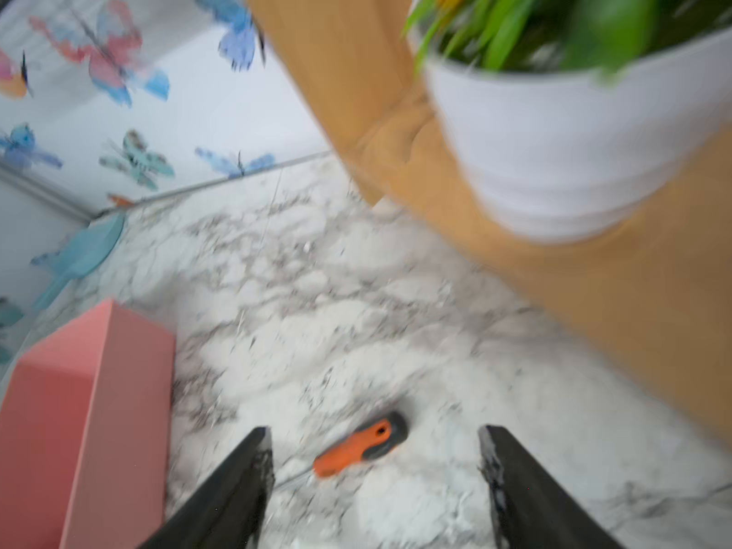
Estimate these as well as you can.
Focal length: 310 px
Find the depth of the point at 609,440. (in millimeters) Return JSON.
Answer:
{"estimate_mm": 190}
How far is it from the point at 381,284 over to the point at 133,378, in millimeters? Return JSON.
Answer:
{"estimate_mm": 253}
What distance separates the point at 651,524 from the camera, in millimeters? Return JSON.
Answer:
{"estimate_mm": 169}
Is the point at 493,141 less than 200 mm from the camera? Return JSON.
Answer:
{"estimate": true}
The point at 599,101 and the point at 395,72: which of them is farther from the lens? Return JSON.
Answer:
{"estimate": "point at 395,72"}
